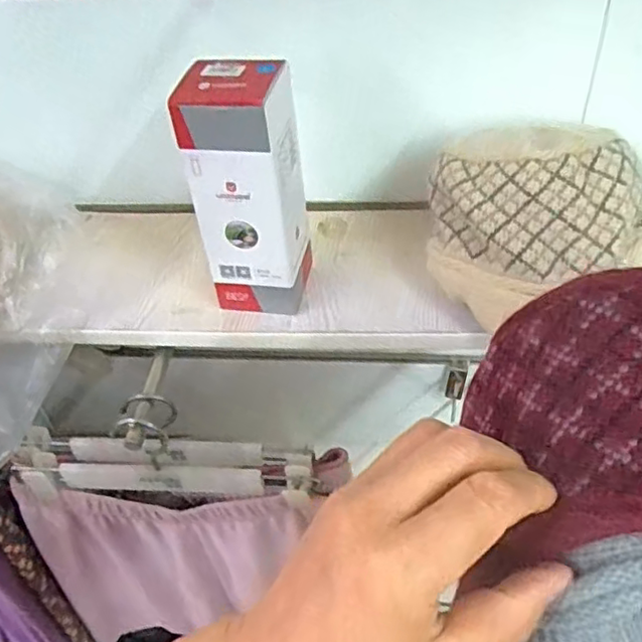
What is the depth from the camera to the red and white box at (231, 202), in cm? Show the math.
Edges: (225, 59), (257, 312)
Physical span across the view ≈ 21.9 cm
Span in the image = sqrt((257 - 225)^2 + (312 - 59)^2) = 255 px
Focal length ≈ 650 px
Depth = focal length * physical span / span in the image = 650 * 21.9 / 255 = 55.8 cm
